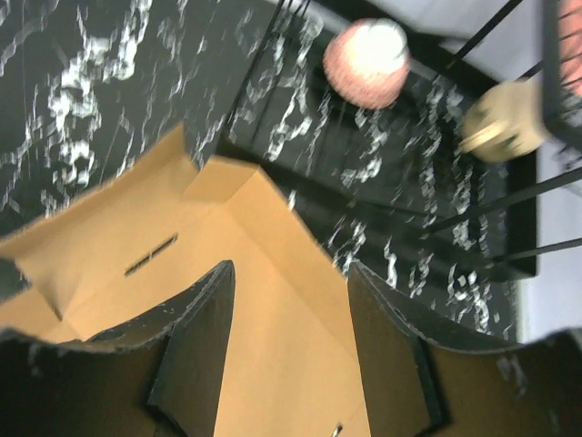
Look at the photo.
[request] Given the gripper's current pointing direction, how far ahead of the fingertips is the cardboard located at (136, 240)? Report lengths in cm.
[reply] 12.9
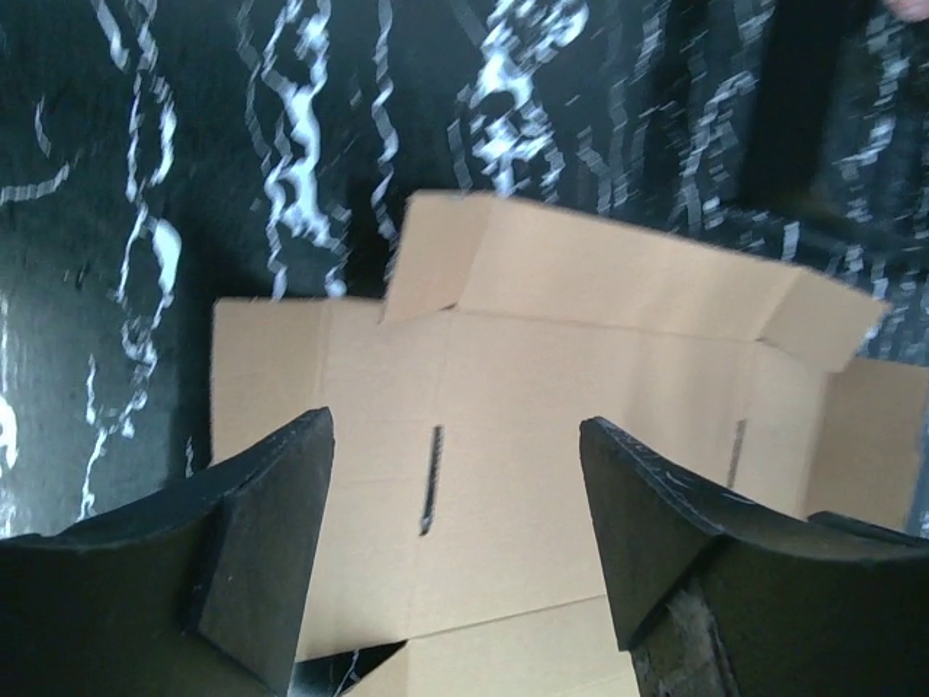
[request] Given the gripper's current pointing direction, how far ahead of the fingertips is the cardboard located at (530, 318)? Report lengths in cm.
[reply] 13.3
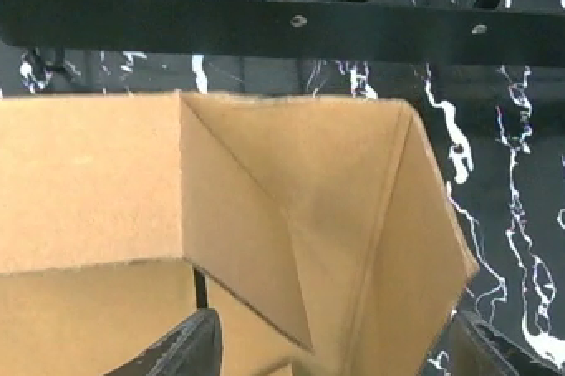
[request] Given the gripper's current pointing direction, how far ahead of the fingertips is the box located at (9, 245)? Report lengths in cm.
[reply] 1.5
